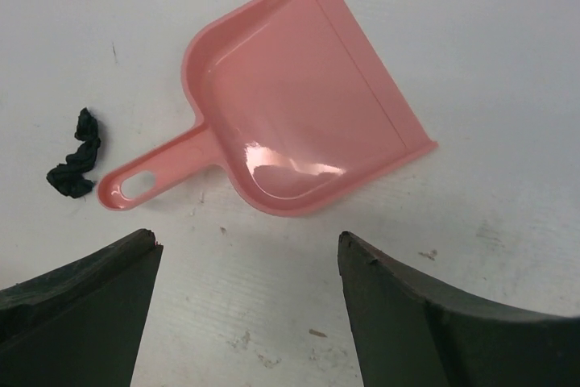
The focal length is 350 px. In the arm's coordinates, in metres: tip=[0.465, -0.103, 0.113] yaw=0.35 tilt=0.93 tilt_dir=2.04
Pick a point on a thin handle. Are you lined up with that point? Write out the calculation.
Thin handle: pixel (189, 153)
Spot straight below the gripper: (273, 227)
Offset right in the image ≈ -0.052 m
Offset up in the image ≈ 0.048 m
Image right, in the arm's axes = (cos(yaw), sin(yaw)) = (cos(0.35), sin(0.35)) = (0.939, 0.343)
Image up, in the arm's axes = (-sin(yaw), cos(yaw)) = (-0.343, 0.939)
Move = offset right * image right + offset up * image up = -0.052 * (0.939, 0.343) + 0.048 * (-0.343, 0.939) = (-0.065, 0.027) m
Target = tip + move = (0.465, -0.103) + (-0.065, 0.027) = (0.400, -0.076) m
Length of the move = sqrt((-0.065)^2 + 0.027^2) = 0.070 m
Lined up (within 0.02 m)? 0.070 >= 0.02, so no
